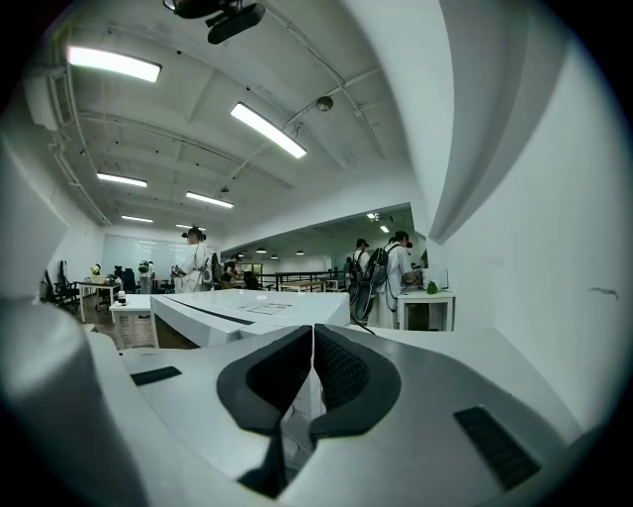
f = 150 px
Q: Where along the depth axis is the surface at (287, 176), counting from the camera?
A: ~11.3 ft.
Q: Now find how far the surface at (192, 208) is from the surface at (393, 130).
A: ~22.8 ft.
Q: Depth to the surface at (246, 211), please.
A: ~17.2 ft.
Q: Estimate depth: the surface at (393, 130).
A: ~5.7 ft.
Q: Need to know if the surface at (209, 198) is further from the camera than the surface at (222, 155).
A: Yes.
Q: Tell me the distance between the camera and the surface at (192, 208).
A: ~16.3 ft.
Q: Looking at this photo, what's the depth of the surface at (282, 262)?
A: ~18.2 ft.
